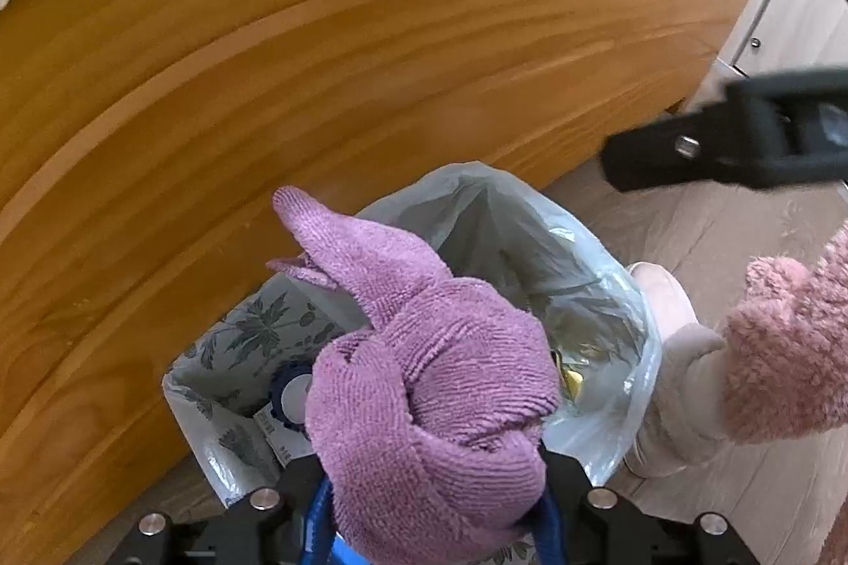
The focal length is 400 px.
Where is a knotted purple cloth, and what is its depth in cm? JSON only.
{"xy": [426, 409], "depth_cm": 9.0}
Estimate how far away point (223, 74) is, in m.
0.10
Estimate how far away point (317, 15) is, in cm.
10.5
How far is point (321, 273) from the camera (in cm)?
12.6
